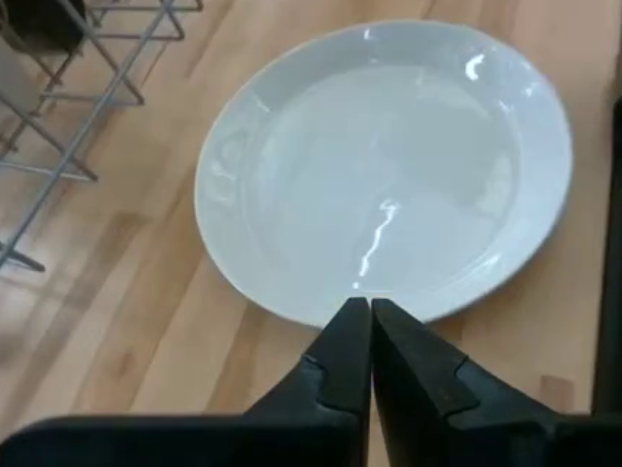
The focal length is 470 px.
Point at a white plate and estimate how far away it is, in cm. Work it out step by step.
Location: (386, 163)
Endpoints: (196, 182), (570, 162)
Span in the image = sqrt((570 - 196)**2 + (182 - 162)**2) = 375 px
Physical span ~ 22.1 cm
Depth = focal length * physical span / span in the image = 470 * 22.1 / 375 = 27.7 cm
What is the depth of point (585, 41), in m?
0.32
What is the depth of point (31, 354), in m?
0.30
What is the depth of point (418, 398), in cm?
6.9
